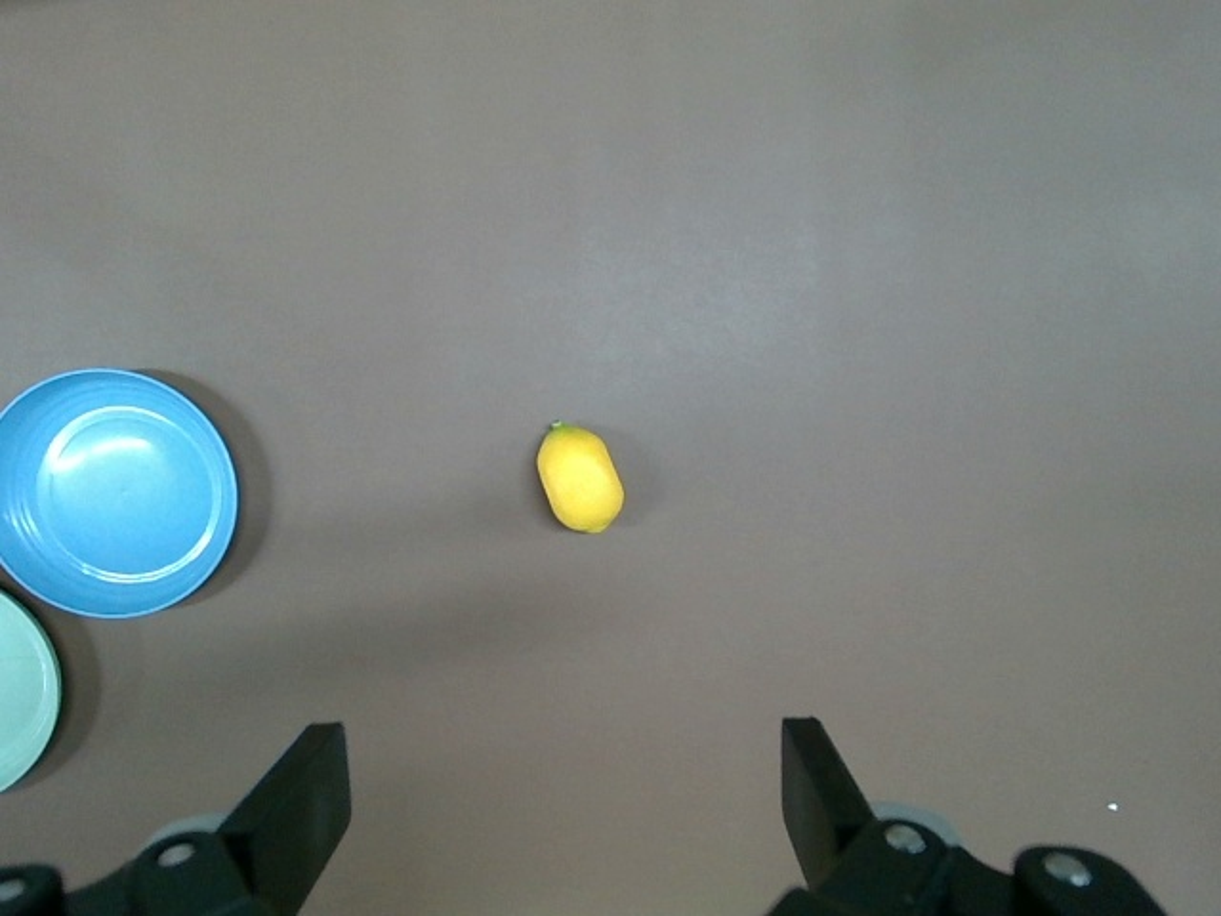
Could you tell me the width of the yellow fruit near 579,476 (metres)? Tell me briefly.
Width-wise, the yellow fruit near 579,476 comes in at 0.056 meters.
Estimate the actual length of the yellow fruit near 579,476. I need it in metres. Tell me briefly.
Measured along its longest side, the yellow fruit near 579,476 is about 0.094 meters.
What's the z-distance of the blue plate near 117,472 from the camera (metres)? Tell me briefly.
The z-distance from the camera to the blue plate near 117,472 is 0.589 meters.
